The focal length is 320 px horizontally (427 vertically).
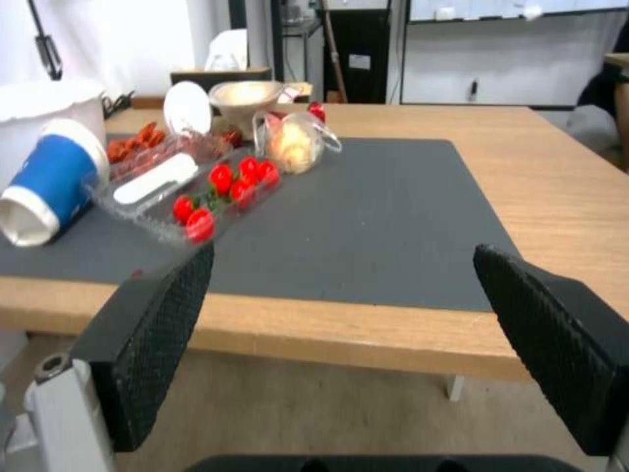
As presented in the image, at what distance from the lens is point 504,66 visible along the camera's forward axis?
8.423 feet

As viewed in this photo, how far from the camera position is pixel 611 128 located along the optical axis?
4.924 ft

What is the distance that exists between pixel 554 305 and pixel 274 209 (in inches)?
13.69

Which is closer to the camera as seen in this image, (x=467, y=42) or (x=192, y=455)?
(x=192, y=455)

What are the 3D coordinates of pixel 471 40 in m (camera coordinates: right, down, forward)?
(1.248, -1.183, 2.521)

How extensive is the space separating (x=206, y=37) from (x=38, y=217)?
2.102 feet

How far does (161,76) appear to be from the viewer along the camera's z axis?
0.81 m

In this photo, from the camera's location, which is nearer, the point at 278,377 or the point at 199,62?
the point at 199,62

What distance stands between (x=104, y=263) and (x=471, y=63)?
2917mm

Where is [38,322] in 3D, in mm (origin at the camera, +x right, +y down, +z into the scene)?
(-258, 58, 297)

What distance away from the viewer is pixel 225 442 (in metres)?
0.97

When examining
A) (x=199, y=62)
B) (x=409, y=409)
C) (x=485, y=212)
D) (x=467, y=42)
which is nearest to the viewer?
(x=485, y=212)

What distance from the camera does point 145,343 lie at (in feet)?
0.24

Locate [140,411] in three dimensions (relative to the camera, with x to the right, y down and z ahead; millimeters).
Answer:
(-39, 29, 72)

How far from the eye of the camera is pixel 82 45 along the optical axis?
0.84m

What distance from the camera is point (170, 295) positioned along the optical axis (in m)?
0.08

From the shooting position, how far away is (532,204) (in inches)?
15.30

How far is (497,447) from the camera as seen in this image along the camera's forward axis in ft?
3.08

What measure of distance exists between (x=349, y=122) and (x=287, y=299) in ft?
1.51

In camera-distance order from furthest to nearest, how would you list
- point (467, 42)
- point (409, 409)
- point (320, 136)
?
point (467, 42), point (409, 409), point (320, 136)

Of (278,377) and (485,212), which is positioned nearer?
(485,212)

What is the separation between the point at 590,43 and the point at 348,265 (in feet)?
10.52

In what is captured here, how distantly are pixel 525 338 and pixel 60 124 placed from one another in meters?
0.51
